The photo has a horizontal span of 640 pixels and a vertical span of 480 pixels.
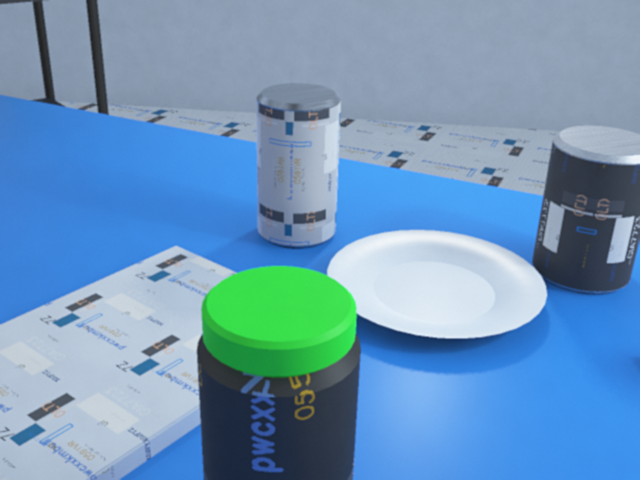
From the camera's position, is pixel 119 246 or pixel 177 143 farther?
pixel 177 143

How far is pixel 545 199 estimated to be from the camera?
0.571 meters

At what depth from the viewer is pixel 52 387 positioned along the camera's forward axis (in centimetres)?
43.5

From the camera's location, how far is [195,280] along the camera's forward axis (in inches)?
21.61

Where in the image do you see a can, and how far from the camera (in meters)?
(297, 164), 0.587 meters

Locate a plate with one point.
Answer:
(439,283)

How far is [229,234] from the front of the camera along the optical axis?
64.5 centimetres

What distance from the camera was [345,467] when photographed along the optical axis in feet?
0.975

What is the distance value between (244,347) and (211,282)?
292 millimetres

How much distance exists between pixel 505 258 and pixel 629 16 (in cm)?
265.7

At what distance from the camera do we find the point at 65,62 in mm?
3208

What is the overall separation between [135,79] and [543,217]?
2.872m

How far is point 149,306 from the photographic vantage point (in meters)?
0.516

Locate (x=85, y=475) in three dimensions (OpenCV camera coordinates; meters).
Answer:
(-0.115, 0.116, 0.375)

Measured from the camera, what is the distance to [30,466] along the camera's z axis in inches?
14.93

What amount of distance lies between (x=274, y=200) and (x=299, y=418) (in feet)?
1.153

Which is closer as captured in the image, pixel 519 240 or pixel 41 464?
pixel 41 464

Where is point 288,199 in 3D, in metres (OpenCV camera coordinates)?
(-0.025, -0.032, 0.601)

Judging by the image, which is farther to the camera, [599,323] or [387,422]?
[599,323]
